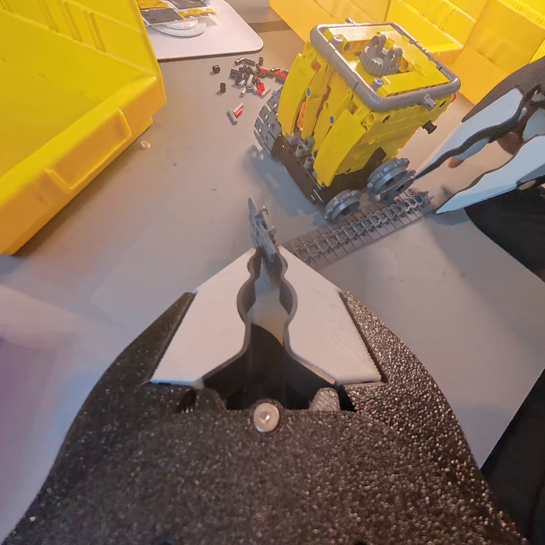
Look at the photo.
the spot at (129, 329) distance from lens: 168 mm
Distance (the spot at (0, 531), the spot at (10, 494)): 15 mm
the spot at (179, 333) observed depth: 78 mm
